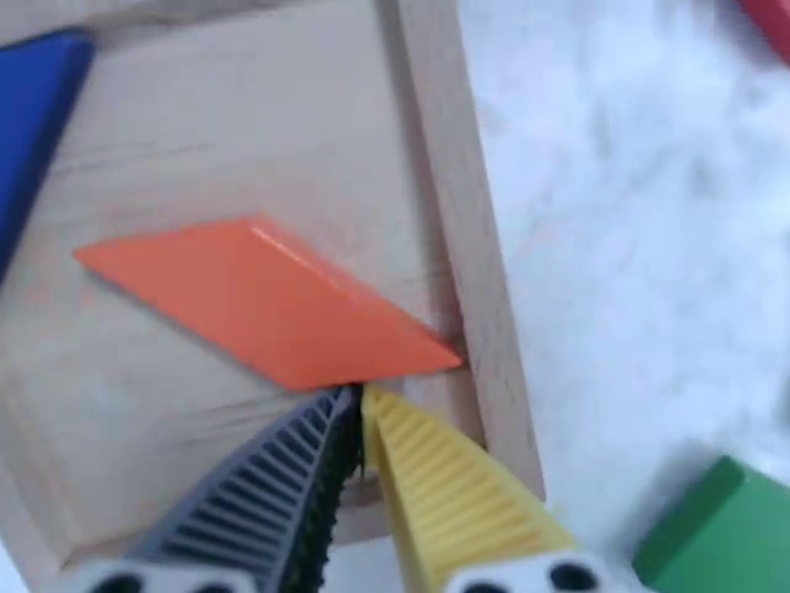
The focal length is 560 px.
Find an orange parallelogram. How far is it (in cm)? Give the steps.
Position in the image: (237, 281)
Edge pixels: (237, 357), (306, 244)
Span in pixels = sqrt((306 - 237)^2 + (357 - 244)^2) = 132 px
Real span: about 2.6 cm
Depth = focal length * real span / span in pixels = 560 * 2.6 / 132 = 11.0 cm
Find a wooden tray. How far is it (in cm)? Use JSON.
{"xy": [322, 114], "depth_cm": 10.3}
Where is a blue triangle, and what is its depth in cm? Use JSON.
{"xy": [45, 68], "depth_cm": 9.4}
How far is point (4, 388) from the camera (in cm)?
12.0
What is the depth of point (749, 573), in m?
0.12
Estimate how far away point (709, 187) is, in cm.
10.8
